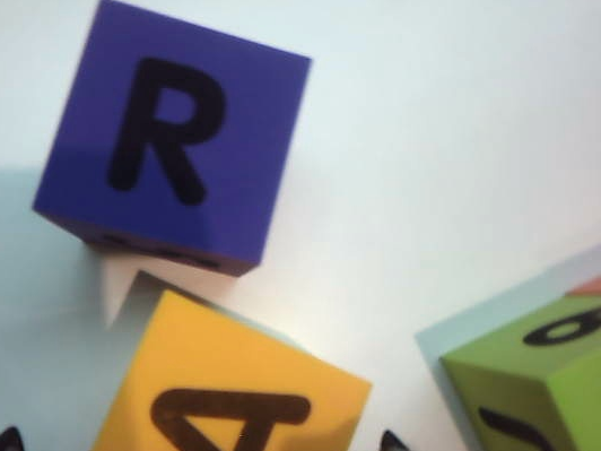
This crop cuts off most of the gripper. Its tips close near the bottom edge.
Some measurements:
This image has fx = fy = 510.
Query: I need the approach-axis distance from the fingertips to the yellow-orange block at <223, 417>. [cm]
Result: 0.9 centimetres.
